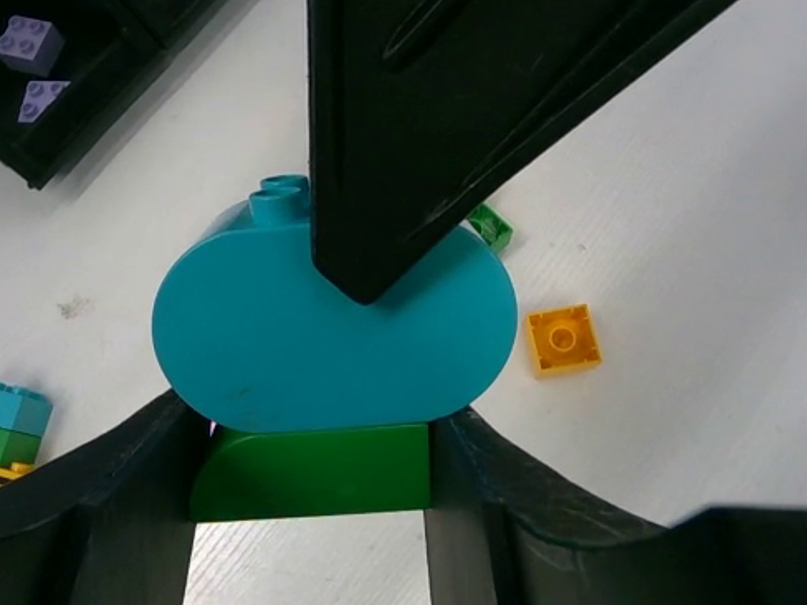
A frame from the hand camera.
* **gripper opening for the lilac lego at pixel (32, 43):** 0.037 meters
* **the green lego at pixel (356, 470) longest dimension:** 0.043 meters
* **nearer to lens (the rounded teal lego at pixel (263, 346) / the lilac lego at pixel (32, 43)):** the rounded teal lego
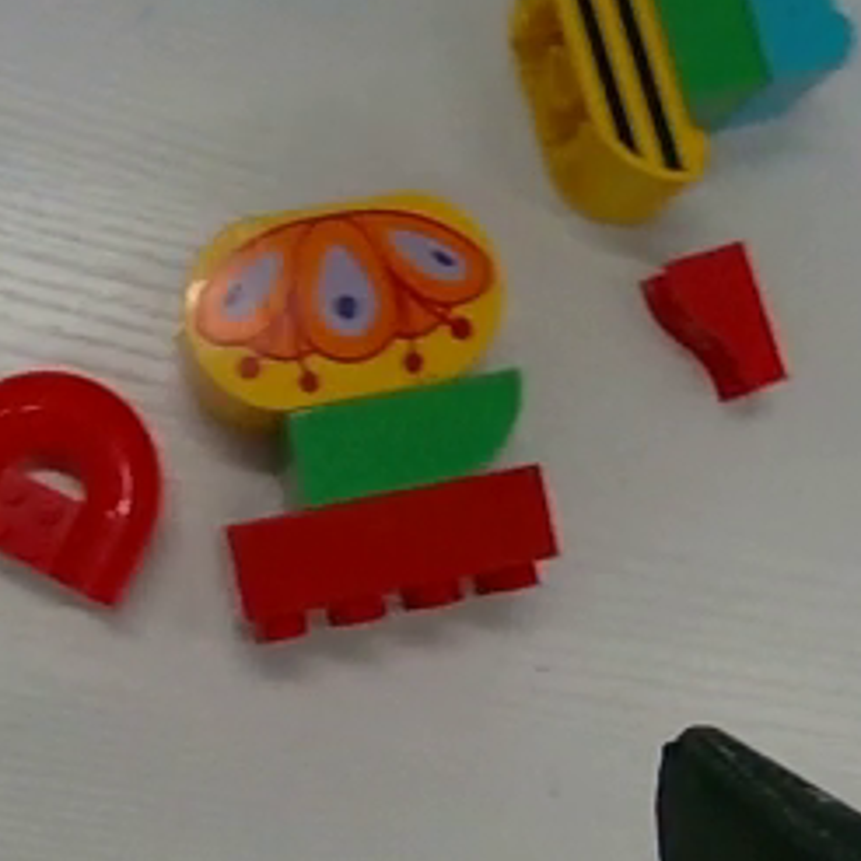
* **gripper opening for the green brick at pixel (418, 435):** 0.018 meters
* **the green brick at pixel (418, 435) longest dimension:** 0.045 meters
